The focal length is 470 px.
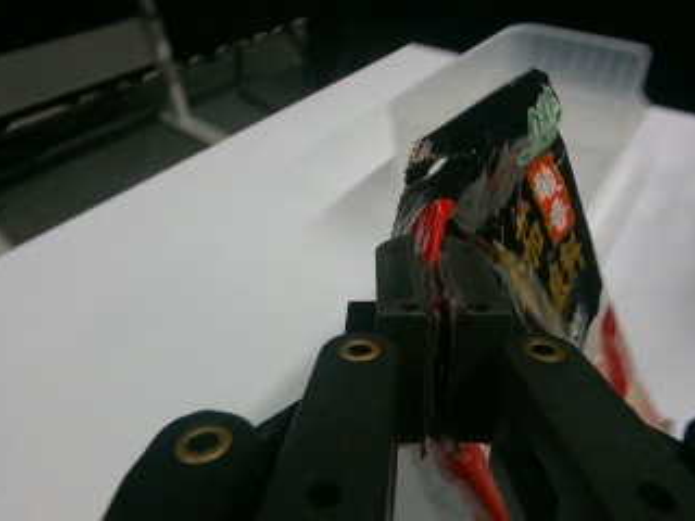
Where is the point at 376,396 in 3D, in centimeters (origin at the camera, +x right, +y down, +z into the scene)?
(0.4, 1.8, 6.3)

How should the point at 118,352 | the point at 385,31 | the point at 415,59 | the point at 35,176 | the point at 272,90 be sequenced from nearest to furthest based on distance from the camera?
1. the point at 118,352
2. the point at 415,59
3. the point at 385,31
4. the point at 35,176
5. the point at 272,90

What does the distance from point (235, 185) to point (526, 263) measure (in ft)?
1.10

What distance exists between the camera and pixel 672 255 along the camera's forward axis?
334 millimetres

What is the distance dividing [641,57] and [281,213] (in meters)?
0.34

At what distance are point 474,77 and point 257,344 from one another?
295 mm

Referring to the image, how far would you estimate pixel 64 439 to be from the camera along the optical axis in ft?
0.86

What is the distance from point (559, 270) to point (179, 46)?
2639 millimetres

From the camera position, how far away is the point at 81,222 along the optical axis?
0.41 m

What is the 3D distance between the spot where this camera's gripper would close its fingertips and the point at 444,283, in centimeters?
2.6

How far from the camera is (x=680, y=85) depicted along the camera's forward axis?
1.958 ft

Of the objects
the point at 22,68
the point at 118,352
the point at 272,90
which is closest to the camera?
the point at 118,352

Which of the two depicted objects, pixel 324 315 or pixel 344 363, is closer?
pixel 344 363

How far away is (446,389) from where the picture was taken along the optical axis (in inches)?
3.23

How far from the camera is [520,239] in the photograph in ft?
0.45

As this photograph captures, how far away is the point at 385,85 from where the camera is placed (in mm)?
577

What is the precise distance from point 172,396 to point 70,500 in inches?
2.58

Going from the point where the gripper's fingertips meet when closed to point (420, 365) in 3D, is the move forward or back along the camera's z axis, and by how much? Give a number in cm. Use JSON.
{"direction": "back", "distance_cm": 3.3}

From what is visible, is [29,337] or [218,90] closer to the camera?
[29,337]

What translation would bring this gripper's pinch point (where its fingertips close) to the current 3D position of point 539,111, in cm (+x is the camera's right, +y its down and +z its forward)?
(4.3, -5.4, 3.1)

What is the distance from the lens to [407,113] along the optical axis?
0.35 meters

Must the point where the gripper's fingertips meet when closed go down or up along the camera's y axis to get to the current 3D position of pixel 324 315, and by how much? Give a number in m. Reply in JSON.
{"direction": "down", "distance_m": 0.029}

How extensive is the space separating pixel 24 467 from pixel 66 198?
5.365ft

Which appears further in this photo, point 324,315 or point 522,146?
point 324,315

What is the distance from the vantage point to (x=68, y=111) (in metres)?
2.13

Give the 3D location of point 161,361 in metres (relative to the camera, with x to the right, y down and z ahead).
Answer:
(-0.113, 0.062, 0.296)

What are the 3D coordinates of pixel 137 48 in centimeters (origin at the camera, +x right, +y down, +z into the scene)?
(-74.0, -75.2, 171.9)
